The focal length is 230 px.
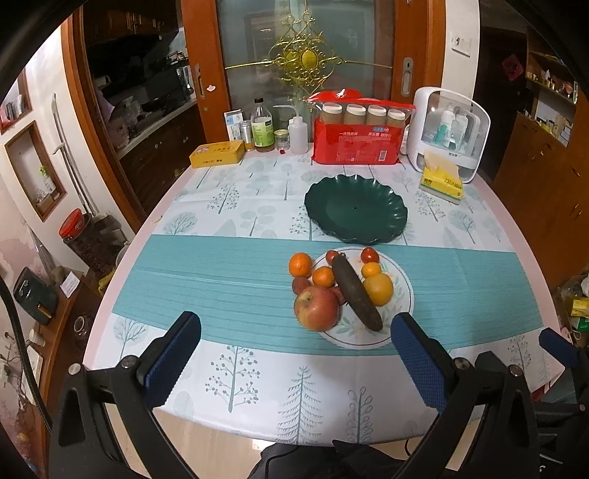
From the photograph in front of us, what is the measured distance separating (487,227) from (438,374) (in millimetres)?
647

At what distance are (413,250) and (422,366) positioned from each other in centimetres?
41.1

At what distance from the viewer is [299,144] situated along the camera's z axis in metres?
0.70

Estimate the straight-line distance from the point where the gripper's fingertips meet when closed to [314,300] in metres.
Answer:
0.19

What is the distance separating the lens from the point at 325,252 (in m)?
0.44

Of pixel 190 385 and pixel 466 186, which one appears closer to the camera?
pixel 190 385

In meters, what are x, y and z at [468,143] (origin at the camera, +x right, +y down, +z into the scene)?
(0.566, -0.341, 0.505)

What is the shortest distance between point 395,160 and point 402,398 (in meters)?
0.68

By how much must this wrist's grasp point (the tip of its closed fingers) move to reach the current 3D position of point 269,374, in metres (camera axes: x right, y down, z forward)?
(-0.035, 0.147, 0.164)

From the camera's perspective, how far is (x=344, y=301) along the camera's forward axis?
34.9cm

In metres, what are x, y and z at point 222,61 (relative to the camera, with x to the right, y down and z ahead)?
(-0.251, -0.667, 0.568)

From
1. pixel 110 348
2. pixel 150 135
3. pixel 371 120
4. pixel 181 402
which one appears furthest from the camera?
pixel 150 135

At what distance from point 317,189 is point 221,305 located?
34.8 cm

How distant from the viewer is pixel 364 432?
22.6cm

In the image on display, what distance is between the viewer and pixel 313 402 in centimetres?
26.4

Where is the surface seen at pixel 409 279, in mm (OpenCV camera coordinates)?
(220, 57, 386)

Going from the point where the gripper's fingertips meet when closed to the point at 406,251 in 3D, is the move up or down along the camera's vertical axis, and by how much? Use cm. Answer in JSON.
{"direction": "up", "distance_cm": 3.0}

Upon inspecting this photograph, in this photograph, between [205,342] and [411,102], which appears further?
[411,102]

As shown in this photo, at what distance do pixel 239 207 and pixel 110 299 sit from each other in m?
0.39

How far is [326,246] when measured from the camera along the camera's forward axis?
449 millimetres

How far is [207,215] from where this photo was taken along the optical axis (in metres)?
0.53

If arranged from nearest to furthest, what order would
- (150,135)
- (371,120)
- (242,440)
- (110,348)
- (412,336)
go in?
1. (412,336)
2. (242,440)
3. (110,348)
4. (371,120)
5. (150,135)

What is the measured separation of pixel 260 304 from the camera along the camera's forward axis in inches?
14.65

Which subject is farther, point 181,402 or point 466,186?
point 466,186

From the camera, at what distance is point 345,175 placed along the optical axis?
1.884ft

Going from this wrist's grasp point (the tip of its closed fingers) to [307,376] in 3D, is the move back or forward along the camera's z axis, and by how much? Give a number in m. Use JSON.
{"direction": "forward", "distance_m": 0.159}

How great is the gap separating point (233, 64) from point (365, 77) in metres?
0.47
